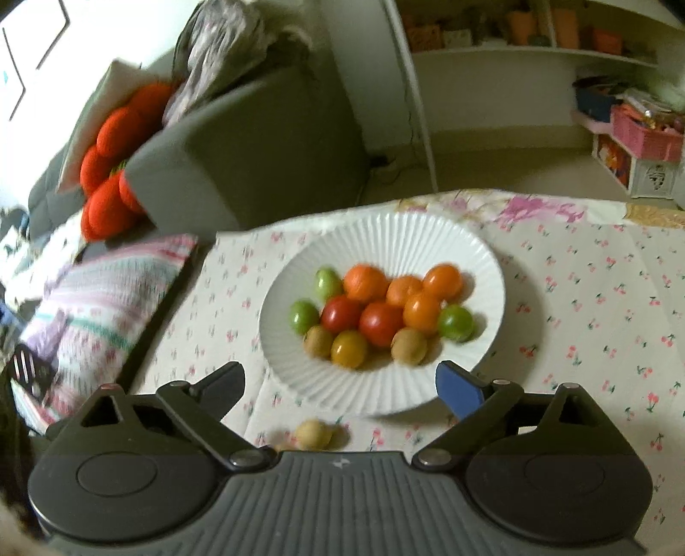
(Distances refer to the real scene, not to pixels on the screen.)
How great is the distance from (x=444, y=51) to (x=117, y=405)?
106.6cm

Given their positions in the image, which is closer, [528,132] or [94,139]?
[94,139]

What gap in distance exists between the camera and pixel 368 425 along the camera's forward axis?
9.12 inches

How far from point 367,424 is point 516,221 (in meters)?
0.278

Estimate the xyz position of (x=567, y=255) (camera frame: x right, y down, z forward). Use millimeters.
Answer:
(239, -38, 272)

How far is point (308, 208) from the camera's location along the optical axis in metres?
0.651

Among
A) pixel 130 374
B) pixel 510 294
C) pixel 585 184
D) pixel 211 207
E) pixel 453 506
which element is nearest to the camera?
pixel 453 506

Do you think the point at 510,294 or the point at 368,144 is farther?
the point at 368,144

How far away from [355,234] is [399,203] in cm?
11.7

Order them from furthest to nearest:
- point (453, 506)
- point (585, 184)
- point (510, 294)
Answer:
point (585, 184), point (510, 294), point (453, 506)

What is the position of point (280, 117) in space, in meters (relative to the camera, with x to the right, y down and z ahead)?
(-0.115, -0.336, 0.544)

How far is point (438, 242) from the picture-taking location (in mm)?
293

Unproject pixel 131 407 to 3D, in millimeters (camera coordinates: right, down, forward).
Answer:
(-55, 31, 67)

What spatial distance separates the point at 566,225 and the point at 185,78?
3.048 ft

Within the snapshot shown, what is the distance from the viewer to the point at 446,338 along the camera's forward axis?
0.221m

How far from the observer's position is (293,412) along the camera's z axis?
261 mm

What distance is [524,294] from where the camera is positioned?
0.867 ft

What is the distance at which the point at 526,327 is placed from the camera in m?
0.244

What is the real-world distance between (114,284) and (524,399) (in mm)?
521

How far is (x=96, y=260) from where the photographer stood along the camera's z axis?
0.557 m

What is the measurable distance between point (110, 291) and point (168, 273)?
0.103 meters

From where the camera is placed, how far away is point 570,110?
84.9 cm

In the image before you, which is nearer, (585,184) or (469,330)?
(469,330)
